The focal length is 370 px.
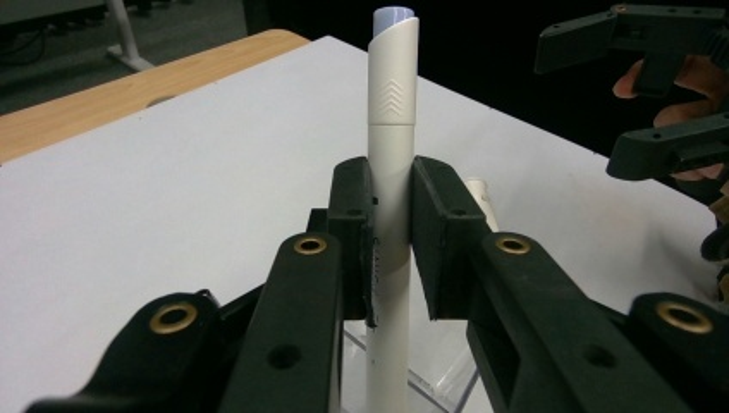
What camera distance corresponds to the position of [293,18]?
50.31 inches

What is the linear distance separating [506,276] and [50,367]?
244mm

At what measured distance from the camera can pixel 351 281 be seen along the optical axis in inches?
3.01

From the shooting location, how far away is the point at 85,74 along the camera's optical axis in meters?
1.55

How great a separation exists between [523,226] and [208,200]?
0.26 metres

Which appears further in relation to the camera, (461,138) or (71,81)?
(71,81)

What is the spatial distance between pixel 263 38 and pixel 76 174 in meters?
0.34

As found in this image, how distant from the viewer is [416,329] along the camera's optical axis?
0.24m

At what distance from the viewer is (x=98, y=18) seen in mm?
1885

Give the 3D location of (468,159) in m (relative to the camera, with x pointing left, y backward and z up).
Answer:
(-0.103, -0.369, 0.047)

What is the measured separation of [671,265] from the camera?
0.30 meters

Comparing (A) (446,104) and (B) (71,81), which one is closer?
(A) (446,104)

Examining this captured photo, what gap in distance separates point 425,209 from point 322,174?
252mm

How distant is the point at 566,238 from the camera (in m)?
0.31

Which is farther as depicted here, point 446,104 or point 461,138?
point 446,104

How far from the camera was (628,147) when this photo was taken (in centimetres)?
15.0

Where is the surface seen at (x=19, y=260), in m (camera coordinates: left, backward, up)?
(0.219, -0.235, -0.034)

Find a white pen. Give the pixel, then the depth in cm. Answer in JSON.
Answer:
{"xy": [389, 155], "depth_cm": 8.9}
